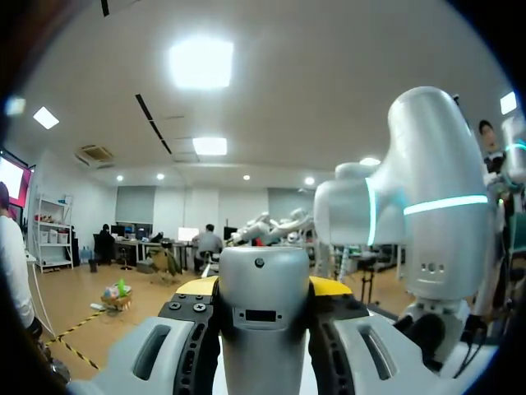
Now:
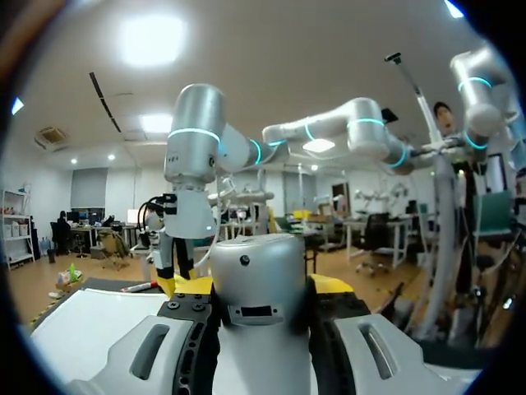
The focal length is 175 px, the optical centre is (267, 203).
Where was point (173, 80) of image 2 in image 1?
[228, 105]
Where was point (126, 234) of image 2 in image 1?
[176, 252]
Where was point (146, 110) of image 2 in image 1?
[198, 133]
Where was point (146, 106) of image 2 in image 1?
[198, 129]
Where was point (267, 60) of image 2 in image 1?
[321, 85]
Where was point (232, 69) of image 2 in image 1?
[287, 95]
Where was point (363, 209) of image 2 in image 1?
hidden
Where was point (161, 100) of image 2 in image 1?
[215, 124]
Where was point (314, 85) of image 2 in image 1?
[365, 108]
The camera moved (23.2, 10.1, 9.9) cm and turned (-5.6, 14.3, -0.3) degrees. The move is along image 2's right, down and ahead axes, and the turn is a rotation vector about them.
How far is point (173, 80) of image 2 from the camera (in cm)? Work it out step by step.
Same point in image 1: (228, 105)
Lens distortion: too large to triangulate
Estimated depth ≈ 155.0 cm
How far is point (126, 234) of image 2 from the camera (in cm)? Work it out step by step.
Same point in image 1: (176, 252)
Lens distortion: too large to triangulate
Estimated depth ≈ 331.9 cm
